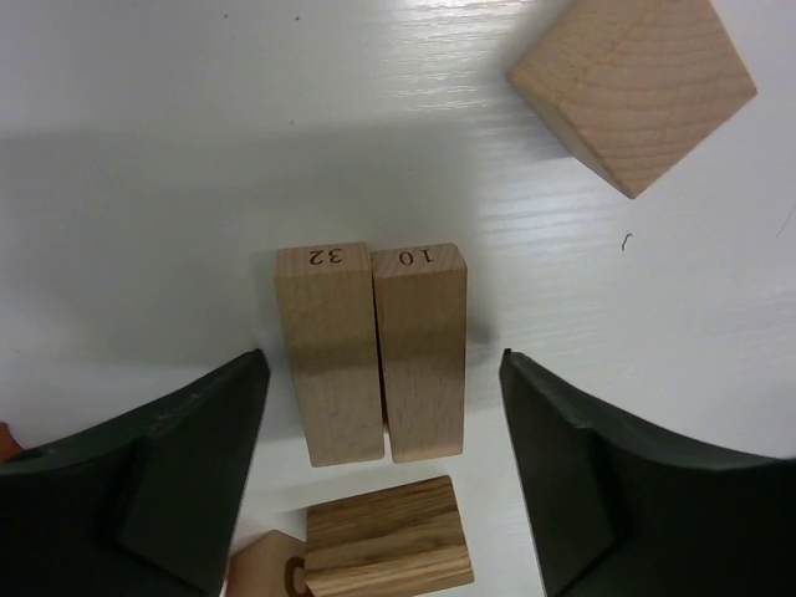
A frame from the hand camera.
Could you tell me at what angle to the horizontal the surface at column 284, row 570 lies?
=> 88 degrees
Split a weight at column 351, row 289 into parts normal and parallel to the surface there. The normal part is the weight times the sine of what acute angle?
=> 85 degrees
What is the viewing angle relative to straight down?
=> 34 degrees
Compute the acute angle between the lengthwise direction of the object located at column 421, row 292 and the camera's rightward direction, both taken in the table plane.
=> 87 degrees
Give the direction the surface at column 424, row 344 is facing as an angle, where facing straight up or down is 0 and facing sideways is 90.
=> 1 degree
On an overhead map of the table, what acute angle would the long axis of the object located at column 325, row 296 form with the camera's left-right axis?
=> 88 degrees
